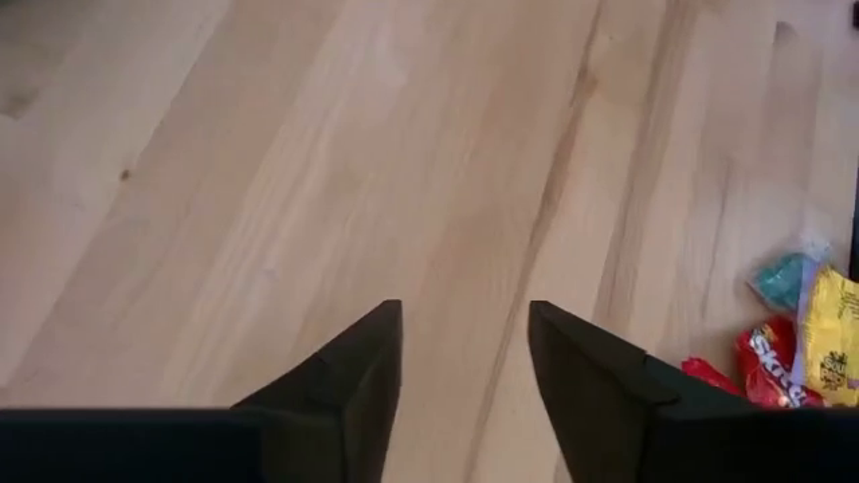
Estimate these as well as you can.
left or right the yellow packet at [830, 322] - Right.
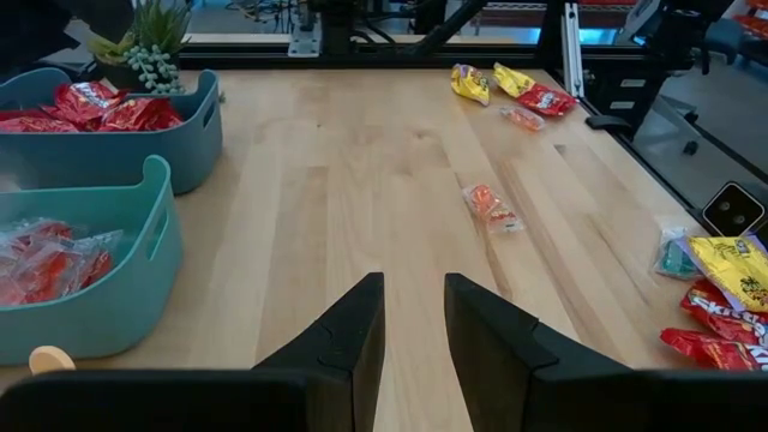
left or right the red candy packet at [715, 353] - Right.
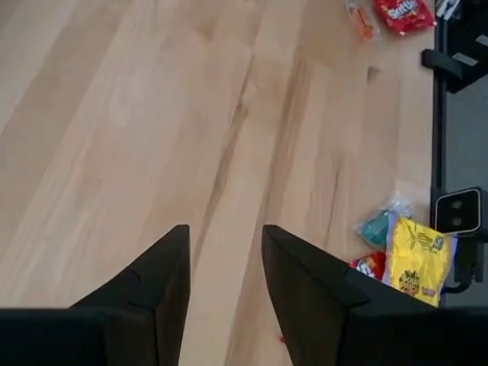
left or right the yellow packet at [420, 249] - Right.
